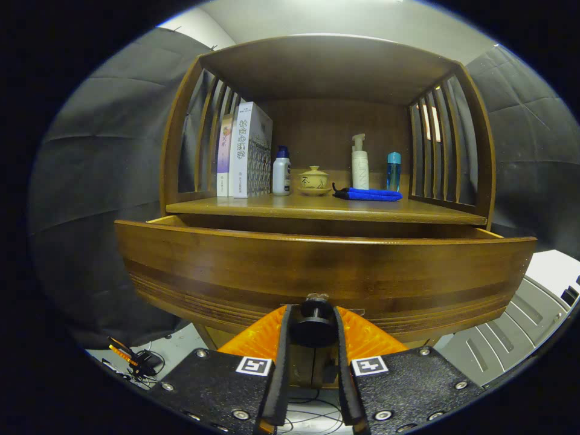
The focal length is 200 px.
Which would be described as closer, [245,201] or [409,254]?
[409,254]

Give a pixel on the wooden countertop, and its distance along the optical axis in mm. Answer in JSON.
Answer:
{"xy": [330, 208], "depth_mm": 268}

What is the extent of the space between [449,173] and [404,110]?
0.354 metres

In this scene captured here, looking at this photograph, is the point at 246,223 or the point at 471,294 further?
the point at 246,223

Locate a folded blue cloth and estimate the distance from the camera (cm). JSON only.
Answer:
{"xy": [370, 194], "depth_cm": 40.9}

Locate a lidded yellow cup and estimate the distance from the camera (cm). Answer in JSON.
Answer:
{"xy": [313, 180], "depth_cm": 46.8}

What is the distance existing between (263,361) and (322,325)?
56mm

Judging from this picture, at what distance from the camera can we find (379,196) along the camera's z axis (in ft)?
1.339

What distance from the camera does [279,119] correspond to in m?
0.568

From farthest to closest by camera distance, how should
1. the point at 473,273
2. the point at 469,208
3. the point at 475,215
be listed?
the point at 469,208, the point at 475,215, the point at 473,273

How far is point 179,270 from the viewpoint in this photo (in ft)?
0.567

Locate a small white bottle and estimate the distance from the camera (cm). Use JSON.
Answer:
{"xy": [281, 171], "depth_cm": 46.2}

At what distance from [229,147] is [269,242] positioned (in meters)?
0.385

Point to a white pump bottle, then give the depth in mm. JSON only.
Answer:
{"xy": [360, 162], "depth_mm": 474}

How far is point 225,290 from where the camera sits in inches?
6.45

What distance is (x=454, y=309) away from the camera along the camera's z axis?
0.125 meters

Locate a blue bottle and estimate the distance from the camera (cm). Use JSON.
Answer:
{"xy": [393, 171], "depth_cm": 45.3}

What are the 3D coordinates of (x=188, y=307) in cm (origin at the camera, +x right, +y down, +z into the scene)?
(-11.4, 11.0, 17.4)

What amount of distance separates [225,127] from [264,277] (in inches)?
17.37

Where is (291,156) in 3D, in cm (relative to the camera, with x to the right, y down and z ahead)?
(0.1, -21.6, 58.2)

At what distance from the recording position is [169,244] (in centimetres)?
17.1

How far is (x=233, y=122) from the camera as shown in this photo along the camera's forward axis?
1.379 ft

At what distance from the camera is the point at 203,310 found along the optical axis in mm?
170
